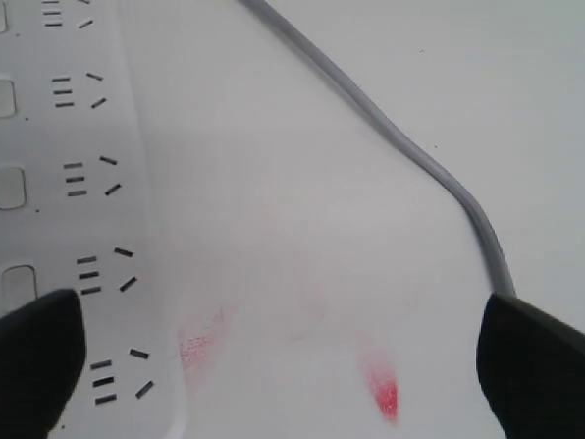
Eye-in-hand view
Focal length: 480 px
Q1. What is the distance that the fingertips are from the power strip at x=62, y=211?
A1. I'd put it at 0.131 m.

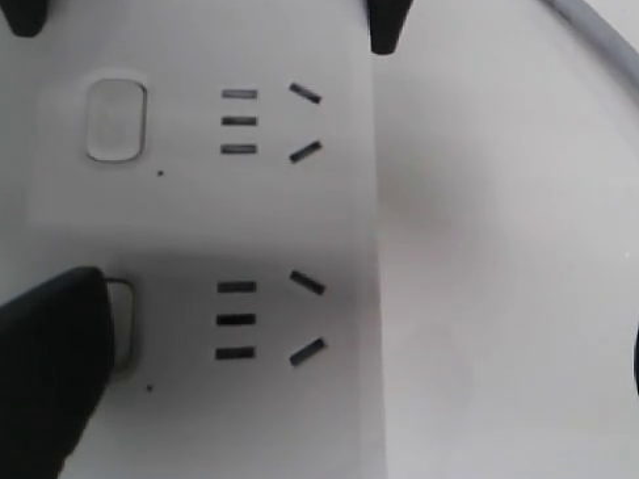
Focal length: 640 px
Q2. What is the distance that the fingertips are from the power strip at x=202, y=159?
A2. I'd put it at 0.056 m.

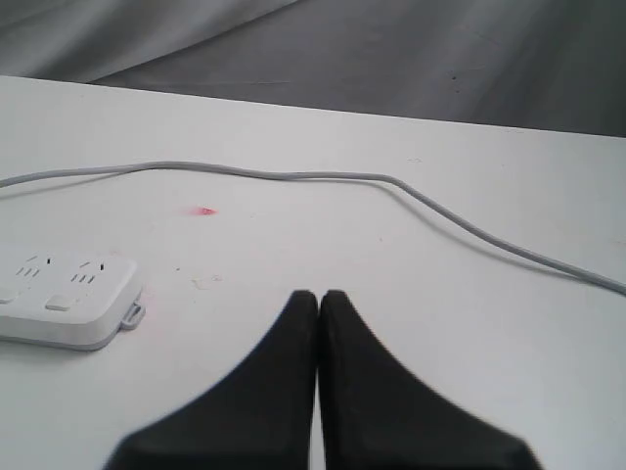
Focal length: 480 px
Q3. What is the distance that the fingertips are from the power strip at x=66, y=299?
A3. I'd put it at 0.271 m.

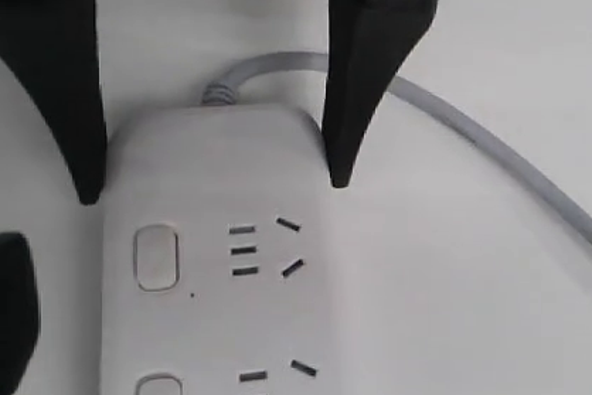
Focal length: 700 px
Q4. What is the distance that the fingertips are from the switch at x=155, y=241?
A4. I'd put it at 0.105 m.

